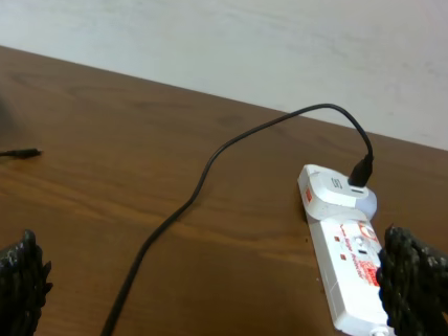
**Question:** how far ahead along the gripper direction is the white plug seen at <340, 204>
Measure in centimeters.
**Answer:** Around 21.3 cm forward.

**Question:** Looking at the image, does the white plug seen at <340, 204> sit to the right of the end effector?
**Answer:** Yes.

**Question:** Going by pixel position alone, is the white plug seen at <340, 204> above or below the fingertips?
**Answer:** The white plug seen at <340, 204> appears above the fingertips in the frame.

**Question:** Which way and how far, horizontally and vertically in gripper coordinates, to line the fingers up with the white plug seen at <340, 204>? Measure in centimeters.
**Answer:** It's 13.3 cm right and 12.3 cm down in the gripper's frame.

